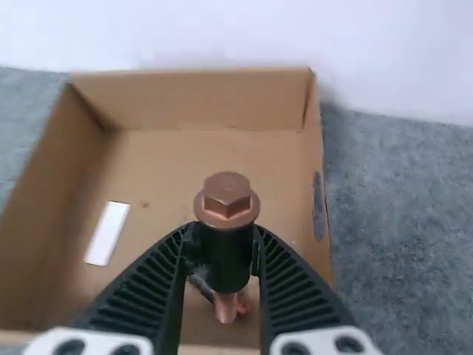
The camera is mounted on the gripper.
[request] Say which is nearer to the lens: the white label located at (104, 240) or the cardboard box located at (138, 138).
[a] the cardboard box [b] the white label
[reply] b
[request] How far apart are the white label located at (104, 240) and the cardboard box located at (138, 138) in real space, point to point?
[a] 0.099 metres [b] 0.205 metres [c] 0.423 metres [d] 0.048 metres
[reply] a
